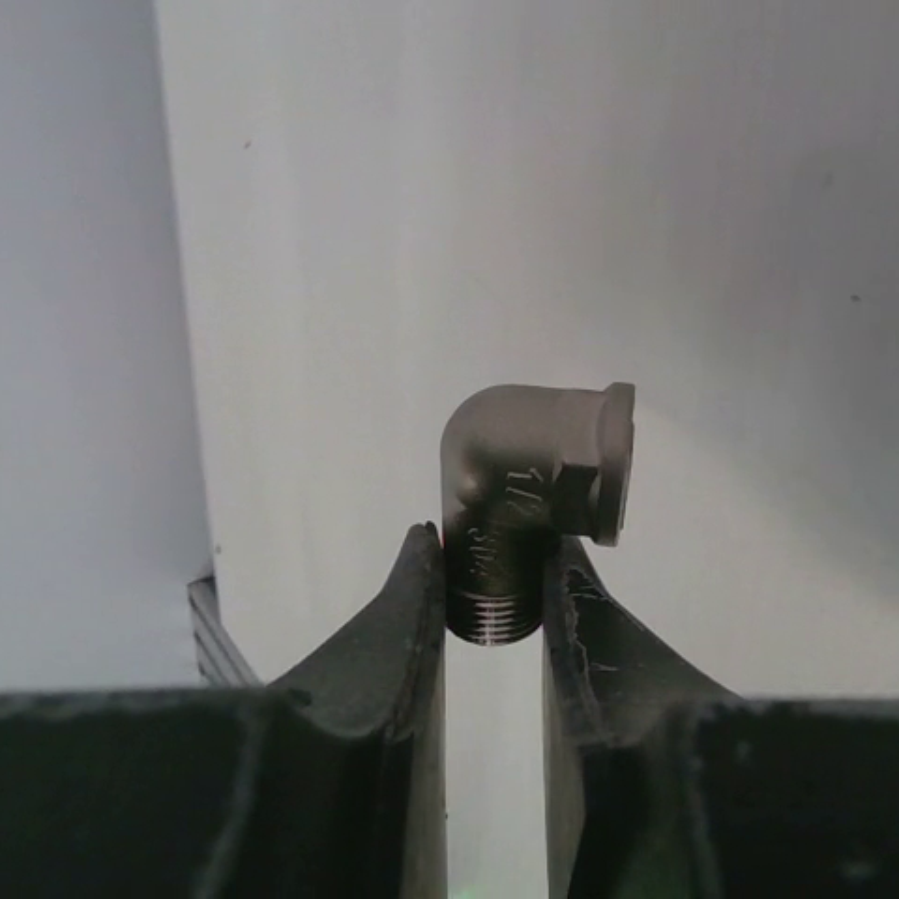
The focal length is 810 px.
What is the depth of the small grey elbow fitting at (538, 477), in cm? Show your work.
Physical size ≈ 4.0 cm
Edges: (538, 386), (538, 626)
Apparent size = 626 - 386 = 240 px
Depth = focal length * physical size / apparent size = 810 * 4.0 / 240 = 13.5 cm
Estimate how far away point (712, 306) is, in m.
0.158
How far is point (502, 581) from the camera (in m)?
0.130
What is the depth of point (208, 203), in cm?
38.9
